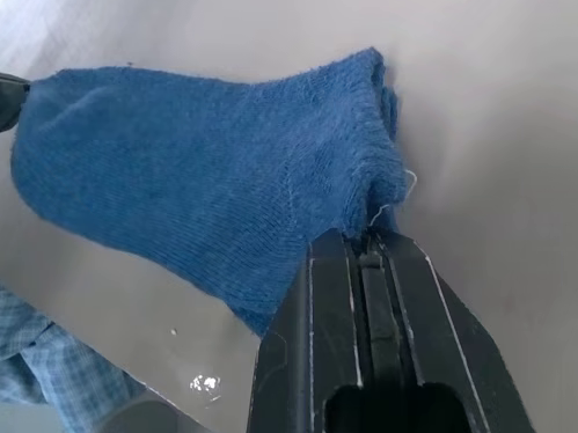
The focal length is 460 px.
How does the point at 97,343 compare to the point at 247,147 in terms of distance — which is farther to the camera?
the point at 97,343

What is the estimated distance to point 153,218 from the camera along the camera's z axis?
0.519ft

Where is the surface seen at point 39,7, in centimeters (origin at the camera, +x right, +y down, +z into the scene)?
(-19.5, -16.4, 35.5)

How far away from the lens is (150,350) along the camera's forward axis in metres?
0.183

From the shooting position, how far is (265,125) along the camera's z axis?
0.149m

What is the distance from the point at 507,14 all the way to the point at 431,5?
1.09 inches

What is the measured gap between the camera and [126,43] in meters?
0.262

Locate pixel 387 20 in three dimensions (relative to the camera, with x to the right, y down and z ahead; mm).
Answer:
(36, -73, 164)

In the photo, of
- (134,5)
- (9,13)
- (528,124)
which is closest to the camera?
(528,124)

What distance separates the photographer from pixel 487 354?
0.197ft

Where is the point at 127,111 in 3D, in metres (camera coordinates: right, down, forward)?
(-0.063, -0.041, 0.179)

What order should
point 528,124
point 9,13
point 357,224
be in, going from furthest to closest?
point 9,13, point 528,124, point 357,224

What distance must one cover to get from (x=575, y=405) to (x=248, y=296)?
82mm

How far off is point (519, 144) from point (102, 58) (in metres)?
0.241

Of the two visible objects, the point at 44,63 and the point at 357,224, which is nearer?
the point at 357,224

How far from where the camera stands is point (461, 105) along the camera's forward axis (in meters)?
0.137

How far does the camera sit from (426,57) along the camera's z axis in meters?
0.149

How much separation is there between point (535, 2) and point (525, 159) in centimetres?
5.3

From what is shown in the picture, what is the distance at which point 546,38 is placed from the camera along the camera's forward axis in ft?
0.425

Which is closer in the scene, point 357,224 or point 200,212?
point 357,224

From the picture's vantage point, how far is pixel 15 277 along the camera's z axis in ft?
0.832

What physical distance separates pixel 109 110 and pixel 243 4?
0.085 m

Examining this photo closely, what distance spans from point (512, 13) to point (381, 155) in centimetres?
8.1
